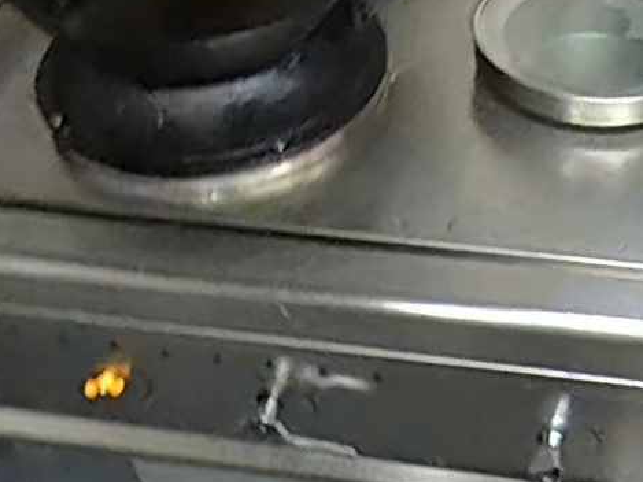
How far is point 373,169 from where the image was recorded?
1204 mm

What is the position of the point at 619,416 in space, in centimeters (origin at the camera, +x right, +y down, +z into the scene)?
(30.9, 18.3, 95.3)

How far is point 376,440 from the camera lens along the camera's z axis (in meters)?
1.11

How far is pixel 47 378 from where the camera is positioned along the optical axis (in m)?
1.20

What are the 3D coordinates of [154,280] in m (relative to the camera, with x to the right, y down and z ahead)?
(-0.167, 0.041, 1.018)

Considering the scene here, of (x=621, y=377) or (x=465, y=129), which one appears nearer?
(x=621, y=377)

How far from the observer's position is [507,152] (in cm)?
115.8

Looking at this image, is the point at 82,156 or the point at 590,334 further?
the point at 82,156

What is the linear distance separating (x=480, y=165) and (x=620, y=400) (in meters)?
0.37

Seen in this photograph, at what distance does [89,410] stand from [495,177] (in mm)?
573

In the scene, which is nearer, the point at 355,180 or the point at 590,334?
the point at 590,334

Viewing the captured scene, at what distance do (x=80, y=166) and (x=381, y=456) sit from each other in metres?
0.52

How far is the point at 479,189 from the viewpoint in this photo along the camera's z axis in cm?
117.3

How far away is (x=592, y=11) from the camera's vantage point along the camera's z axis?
1.28m

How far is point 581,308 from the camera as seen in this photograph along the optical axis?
893mm

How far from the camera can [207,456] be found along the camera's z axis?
1229 millimetres

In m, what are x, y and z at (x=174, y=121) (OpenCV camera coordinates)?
(-0.161, -0.136, 1.131)

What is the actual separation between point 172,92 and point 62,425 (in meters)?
0.45

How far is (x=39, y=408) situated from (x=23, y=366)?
0.08 m

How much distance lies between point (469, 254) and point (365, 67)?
33.1 cm

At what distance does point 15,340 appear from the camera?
3.829ft
